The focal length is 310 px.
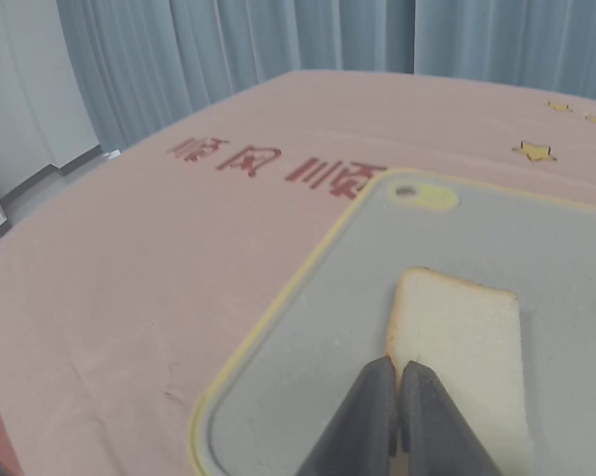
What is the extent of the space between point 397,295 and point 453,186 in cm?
10.2

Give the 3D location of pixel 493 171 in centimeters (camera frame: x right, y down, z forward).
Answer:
(13.4, -4.6, 18.1)

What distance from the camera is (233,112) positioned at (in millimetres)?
383

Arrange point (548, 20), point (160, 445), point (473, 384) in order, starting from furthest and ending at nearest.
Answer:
point (548, 20), point (160, 445), point (473, 384)

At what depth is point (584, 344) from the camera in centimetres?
8.2

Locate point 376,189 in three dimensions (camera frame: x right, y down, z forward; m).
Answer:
(0.048, -0.030, 0.186)

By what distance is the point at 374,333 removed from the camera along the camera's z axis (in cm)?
11.7

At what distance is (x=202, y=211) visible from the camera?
0.216 m

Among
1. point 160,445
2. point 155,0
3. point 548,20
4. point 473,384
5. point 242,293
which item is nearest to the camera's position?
point 473,384

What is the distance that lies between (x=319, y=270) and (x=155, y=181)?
0.191m

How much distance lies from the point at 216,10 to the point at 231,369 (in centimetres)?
144.9

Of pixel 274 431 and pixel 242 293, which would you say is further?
pixel 242 293

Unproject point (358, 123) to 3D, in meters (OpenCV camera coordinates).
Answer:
(0.055, -0.111, 0.282)

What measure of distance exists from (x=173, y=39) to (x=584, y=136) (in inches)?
68.06

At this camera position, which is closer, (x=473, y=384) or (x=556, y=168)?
(x=473, y=384)

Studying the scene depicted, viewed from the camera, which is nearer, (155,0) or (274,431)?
(274,431)

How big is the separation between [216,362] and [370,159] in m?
0.169

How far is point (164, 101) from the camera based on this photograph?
5.650 ft

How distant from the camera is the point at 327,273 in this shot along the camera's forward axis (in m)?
0.147

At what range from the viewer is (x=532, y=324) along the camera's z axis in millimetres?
96

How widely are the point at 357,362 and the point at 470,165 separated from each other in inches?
6.38

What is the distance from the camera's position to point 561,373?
79mm

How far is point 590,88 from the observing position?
0.524m
